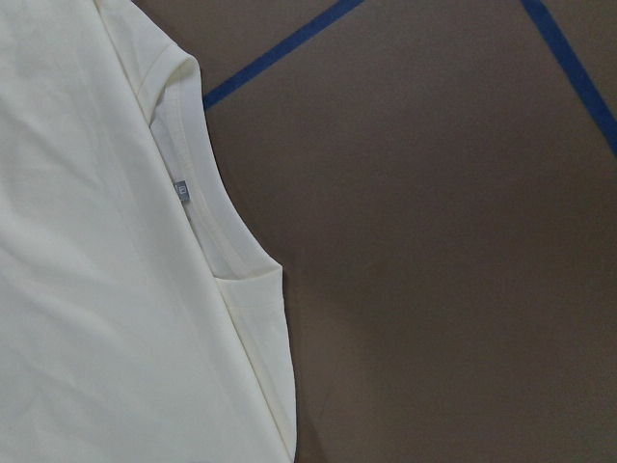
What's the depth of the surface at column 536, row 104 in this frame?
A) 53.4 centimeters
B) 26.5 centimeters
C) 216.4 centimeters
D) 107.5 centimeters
B) 26.5 centimeters
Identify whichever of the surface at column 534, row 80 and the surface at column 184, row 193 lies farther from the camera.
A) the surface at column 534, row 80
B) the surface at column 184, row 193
B) the surface at column 184, row 193
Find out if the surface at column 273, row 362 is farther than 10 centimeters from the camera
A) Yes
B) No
A) Yes
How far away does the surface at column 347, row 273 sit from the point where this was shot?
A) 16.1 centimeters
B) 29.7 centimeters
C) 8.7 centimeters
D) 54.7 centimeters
B) 29.7 centimeters
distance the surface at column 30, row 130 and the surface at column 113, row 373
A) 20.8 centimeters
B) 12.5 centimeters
A) 20.8 centimeters
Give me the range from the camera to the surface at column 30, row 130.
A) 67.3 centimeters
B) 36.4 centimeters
B) 36.4 centimeters
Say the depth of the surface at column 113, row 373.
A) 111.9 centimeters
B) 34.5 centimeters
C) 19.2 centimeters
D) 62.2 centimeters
B) 34.5 centimeters
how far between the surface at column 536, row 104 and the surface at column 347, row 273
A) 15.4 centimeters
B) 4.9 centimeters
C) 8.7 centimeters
A) 15.4 centimeters
